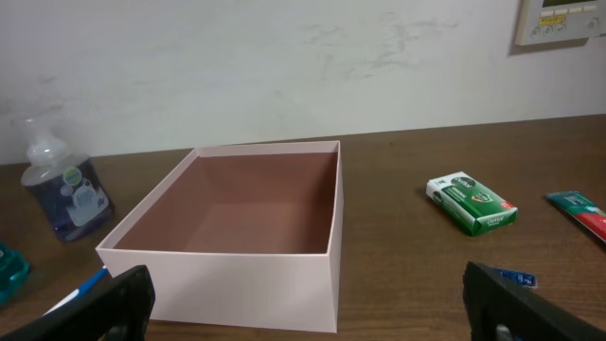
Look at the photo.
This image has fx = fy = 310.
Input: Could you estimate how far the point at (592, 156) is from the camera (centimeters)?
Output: 45.3 cm
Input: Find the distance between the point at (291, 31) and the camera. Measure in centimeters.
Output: 54.1 cm
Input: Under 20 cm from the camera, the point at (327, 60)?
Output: no
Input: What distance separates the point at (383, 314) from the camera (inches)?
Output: 10.6 in
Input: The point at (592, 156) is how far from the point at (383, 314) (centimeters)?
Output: 43.1 cm
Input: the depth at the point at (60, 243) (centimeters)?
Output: 42.0 cm
